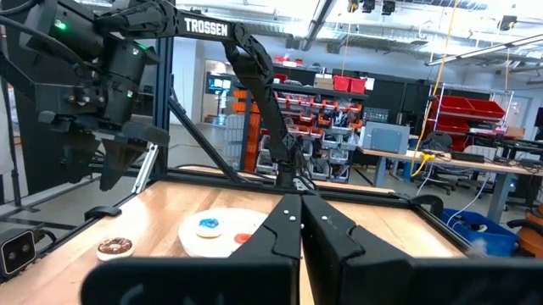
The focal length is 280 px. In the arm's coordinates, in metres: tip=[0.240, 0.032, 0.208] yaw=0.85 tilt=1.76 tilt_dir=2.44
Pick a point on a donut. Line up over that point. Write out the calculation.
Donut: at (114, 246)
Going straight down, the gripper lands: below the picture
Offset right in the picture ≈ -0.233 m
Offset up in the picture ≈ 0.281 m
Picture right, in the arm's axes = (cos(yaw), sin(yaw)) = (cos(0.85), sin(0.85)) = (0.660, 0.751)
Picture up, in the arm's axes = (-sin(yaw), cos(yaw)) = (-0.751, 0.660)
Move = offset right × picture right + offset up × picture up = -0.233 × (0.660, 0.751) + 0.281 × (-0.751, 0.660) = (-0.365, 0.010) m
Goal = tip + move = (0.240, 0.032) + (-0.365, 0.010) = (-0.125, 0.042) m
Distance to move = √((-0.365)² + 0.010²) = 0.365 m
Already lined up (within 0.02 m)? 0.365 ≥ 0.02, so no
